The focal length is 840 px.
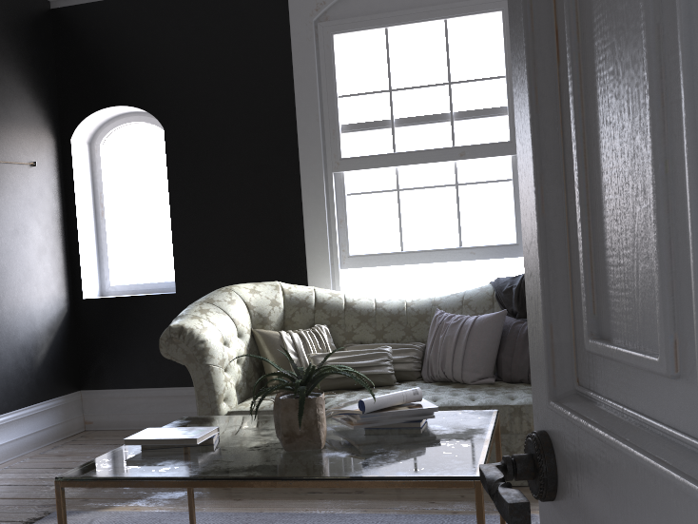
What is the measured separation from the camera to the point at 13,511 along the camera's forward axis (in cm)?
451

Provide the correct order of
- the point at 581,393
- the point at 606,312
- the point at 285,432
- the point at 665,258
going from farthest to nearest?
1. the point at 285,432
2. the point at 581,393
3. the point at 606,312
4. the point at 665,258

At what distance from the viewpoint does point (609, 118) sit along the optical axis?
2.49 ft

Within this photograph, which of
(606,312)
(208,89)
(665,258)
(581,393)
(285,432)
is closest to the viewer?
(665,258)

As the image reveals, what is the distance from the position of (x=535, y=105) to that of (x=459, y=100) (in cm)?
529

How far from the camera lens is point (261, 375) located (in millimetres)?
5502

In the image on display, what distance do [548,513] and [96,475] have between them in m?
2.21

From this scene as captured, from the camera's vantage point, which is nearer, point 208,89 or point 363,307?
point 363,307

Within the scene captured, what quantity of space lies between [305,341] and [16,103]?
2946mm

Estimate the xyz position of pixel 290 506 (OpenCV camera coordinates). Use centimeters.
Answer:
(-30, 126, 429)

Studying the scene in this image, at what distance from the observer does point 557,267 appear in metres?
0.91

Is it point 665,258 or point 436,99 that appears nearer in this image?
point 665,258

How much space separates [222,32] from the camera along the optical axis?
21.5ft

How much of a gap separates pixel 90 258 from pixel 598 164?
6.67m

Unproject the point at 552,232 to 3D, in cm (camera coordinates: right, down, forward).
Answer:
(22, -3, 91)

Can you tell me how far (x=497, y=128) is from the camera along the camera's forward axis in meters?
6.02

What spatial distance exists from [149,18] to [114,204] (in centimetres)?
157

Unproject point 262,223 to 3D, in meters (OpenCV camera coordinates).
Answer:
(-0.67, -0.29, 6.50)

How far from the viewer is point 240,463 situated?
2875mm

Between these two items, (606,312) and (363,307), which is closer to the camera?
(606,312)

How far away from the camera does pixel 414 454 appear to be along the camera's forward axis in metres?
2.86

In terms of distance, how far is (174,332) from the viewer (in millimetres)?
4874

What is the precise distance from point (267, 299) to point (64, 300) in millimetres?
2093
